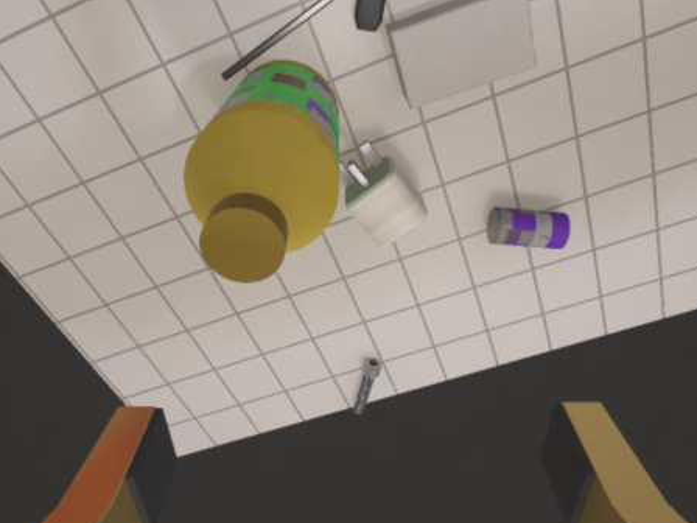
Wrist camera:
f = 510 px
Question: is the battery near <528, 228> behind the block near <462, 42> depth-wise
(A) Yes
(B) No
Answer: (A)

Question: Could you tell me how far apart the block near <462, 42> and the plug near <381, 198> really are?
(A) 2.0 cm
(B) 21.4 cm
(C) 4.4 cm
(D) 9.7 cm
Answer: (D)

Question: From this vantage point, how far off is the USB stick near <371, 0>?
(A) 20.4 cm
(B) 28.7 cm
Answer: (B)

